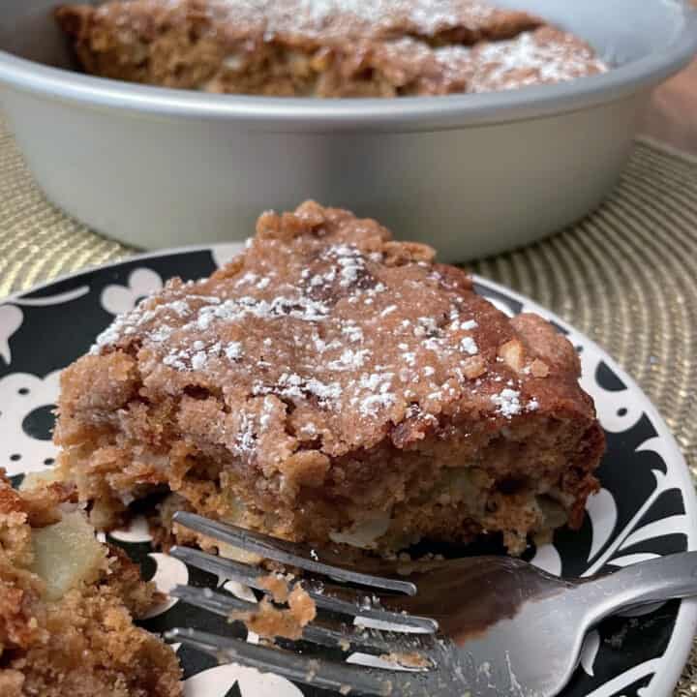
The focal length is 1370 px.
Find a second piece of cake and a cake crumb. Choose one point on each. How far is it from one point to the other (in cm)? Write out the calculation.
Second piece of cake: pixel (331, 400), depth: about 23.7 cm
Cake crumb: pixel (277, 616), depth: about 22.0 cm
Gap across the image: about 3.5 cm
Depth gap = 23.7 - 22.0 = 1.7 cm
Total distance = sqrt(gap across the image^2 + depth gap^2) = sqrt(3.5^2 + 1.7^2) = 3.9 cm
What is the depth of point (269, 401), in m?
0.233
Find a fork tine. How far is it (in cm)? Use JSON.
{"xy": [315, 595], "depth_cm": 22.5}
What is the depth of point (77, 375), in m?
0.244
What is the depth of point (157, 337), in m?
0.246
